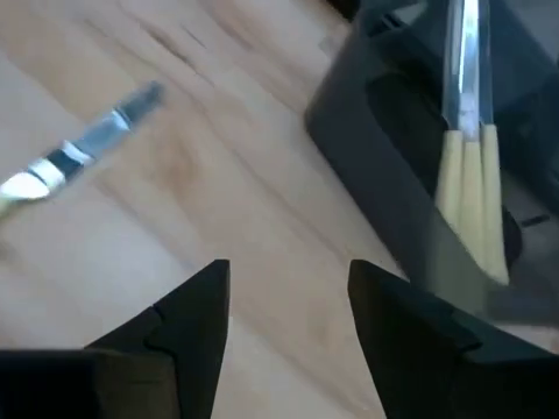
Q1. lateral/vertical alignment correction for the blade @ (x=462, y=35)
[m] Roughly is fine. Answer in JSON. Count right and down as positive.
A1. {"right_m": 0.12, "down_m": -0.08}

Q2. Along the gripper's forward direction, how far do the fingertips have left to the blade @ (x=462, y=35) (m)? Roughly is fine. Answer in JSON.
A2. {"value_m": 0.16}

